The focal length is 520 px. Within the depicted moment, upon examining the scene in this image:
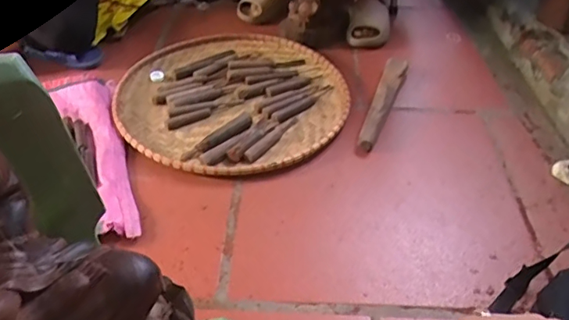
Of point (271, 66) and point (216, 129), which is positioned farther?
point (271, 66)

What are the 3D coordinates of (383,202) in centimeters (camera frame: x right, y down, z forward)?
(17.2, 7.4, 90.2)

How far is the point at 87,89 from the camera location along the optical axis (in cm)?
107.5

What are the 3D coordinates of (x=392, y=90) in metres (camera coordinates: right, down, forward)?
(0.224, -0.143, 1.073)

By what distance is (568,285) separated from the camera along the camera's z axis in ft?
2.321

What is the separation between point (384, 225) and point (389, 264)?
0.251ft

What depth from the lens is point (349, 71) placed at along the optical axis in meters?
1.143

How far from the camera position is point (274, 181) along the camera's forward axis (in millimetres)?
933

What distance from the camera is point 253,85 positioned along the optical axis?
111.7cm

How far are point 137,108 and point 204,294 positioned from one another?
0.472 meters

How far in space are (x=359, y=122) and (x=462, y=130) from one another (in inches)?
8.10

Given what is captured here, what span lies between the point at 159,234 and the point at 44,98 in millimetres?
512

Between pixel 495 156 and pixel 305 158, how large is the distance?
35.3cm

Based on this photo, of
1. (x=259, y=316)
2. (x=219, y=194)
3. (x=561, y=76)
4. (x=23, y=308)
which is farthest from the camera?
(x=561, y=76)

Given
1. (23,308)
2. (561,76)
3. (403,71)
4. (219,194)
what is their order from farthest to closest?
(403,71) > (561,76) > (219,194) > (23,308)

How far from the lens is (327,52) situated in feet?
3.902

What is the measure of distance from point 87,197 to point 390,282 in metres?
0.511

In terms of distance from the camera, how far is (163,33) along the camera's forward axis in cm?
126.7

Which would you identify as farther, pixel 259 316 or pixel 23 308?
pixel 259 316

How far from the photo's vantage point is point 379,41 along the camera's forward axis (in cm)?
122.4

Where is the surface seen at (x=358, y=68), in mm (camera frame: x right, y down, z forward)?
(166, -206, 1167)

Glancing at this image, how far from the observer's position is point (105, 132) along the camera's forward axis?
39.00 inches

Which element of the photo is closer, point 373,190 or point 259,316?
point 259,316
